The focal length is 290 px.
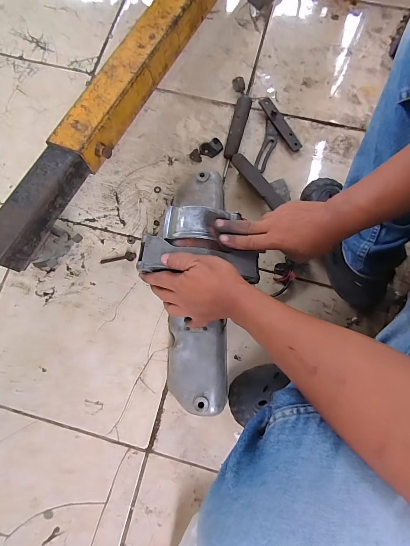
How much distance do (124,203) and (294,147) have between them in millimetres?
431

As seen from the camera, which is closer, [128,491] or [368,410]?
[368,410]

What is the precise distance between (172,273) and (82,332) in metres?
0.32

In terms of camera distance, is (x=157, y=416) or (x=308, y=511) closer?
(x=308, y=511)

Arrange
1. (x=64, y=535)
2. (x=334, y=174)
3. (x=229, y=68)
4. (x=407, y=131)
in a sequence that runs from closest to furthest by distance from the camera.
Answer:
(x=407, y=131)
(x=64, y=535)
(x=334, y=174)
(x=229, y=68)

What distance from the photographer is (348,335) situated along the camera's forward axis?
257mm

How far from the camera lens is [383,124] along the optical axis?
1.328ft

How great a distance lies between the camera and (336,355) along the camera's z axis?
23.8cm

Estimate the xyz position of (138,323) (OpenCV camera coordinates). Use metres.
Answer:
(-0.140, 0.106, 0.613)

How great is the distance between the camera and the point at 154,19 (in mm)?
584

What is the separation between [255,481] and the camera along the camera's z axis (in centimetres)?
20.6

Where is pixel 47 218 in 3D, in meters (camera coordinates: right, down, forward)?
(-0.287, -0.099, 0.533)

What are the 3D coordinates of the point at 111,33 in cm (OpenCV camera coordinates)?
(-25.4, -64.8, 78.9)

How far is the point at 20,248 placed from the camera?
510 mm

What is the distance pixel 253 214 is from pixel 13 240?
470 millimetres

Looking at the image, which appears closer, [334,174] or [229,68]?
[334,174]

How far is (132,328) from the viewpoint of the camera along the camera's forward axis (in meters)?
0.61

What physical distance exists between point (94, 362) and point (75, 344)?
0.06m

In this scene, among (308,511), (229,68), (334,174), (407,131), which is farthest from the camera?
(229,68)

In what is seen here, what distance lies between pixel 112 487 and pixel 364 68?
3.693 feet

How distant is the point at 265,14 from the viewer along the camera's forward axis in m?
0.82

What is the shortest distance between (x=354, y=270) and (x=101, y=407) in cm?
55.4

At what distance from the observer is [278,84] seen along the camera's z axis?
29.83 inches
